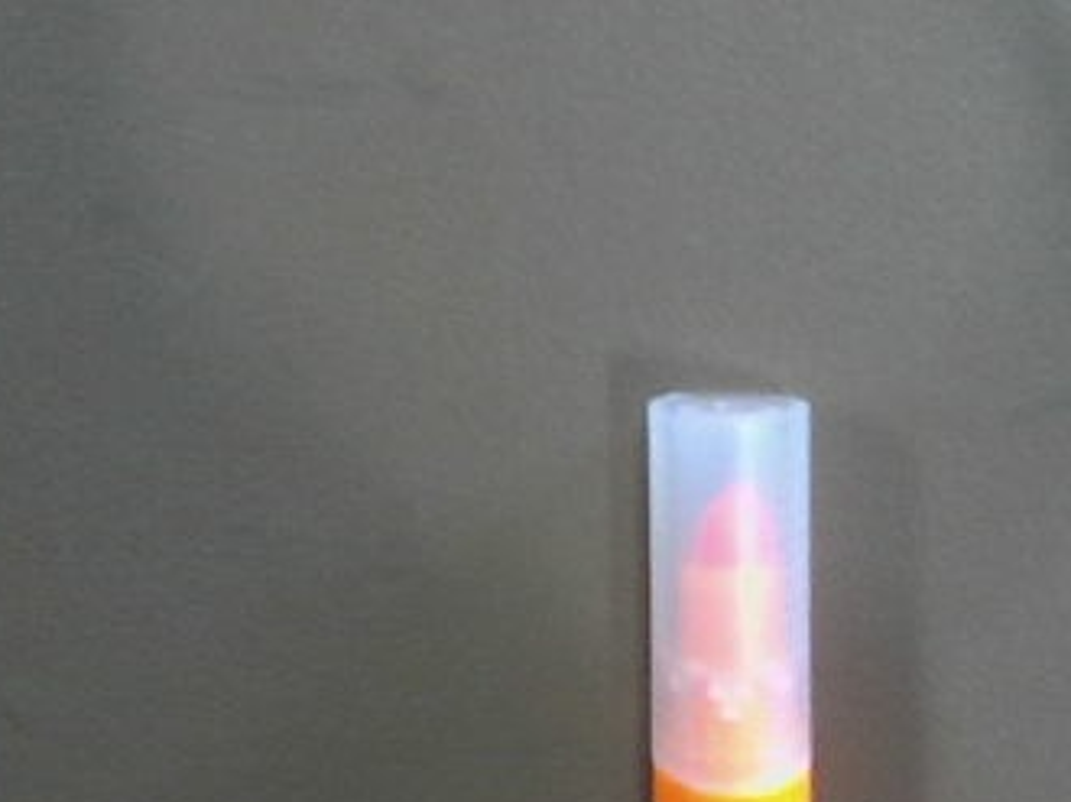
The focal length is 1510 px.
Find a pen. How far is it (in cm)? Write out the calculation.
Pixel: (728, 449)
Opposite edges: (654, 698), (810, 697)
Size in pixels = sqrt((810 - 654)^2 + (698 - 697)^2) = 156 px
True size: about 1.6 cm
Distance from the camera = focal length * true size / size in pixels = 1510 * 1.6 / 156 = 15.5 cm
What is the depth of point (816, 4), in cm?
15.3
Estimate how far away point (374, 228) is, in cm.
15.7
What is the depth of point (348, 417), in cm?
15.8
